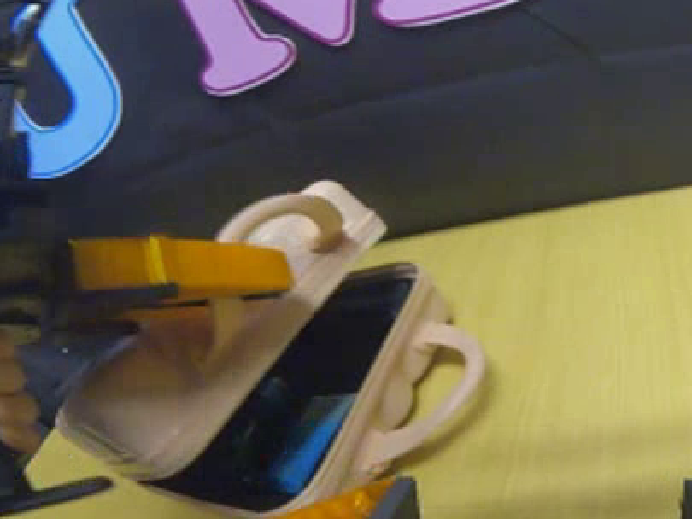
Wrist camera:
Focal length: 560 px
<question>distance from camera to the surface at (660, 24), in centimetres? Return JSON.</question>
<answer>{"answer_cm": 41.4}</answer>
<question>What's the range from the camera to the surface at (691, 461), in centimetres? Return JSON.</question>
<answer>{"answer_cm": 26.1}</answer>
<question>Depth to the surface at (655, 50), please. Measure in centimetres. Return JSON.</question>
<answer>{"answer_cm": 43.3}</answer>
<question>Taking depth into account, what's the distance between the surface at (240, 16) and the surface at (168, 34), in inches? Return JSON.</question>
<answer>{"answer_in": 4.0}</answer>
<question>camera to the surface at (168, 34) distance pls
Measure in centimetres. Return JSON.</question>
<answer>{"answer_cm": 56.9}</answer>
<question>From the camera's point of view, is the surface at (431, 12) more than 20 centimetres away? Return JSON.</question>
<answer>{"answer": true}</answer>
